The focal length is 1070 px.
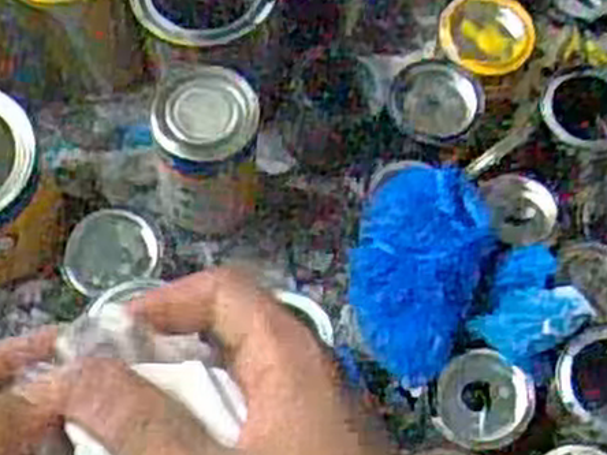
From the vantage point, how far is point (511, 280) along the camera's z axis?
0.745 m

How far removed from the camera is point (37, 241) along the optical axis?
81.8cm

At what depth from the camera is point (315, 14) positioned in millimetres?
846

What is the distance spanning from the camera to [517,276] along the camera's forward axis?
0.746 m

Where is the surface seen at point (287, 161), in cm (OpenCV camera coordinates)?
(-1.2, -5.1, 83.3)

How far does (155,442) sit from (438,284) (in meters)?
0.414

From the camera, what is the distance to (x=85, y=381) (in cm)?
32.8

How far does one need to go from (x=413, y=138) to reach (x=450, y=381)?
0.604 feet

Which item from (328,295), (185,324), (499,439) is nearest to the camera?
(185,324)

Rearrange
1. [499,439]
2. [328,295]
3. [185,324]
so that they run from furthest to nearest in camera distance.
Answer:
[328,295] > [499,439] > [185,324]

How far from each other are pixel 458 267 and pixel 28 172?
0.295 metres

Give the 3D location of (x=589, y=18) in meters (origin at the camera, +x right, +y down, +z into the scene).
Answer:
(0.224, -0.164, 0.838)

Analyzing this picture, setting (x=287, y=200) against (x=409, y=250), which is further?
(x=287, y=200)

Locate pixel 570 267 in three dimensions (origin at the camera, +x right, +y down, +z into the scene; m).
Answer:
(0.193, 0.029, 0.770)

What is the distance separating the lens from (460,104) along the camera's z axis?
2.685 feet

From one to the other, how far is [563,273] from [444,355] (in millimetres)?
117

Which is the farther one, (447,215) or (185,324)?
(447,215)

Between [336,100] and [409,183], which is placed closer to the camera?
[409,183]

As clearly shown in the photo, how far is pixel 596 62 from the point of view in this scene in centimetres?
84.2

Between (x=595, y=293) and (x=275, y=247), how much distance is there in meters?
0.242

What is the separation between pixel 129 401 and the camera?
1.061 feet

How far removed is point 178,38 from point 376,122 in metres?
0.167

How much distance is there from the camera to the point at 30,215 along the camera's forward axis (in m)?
0.816
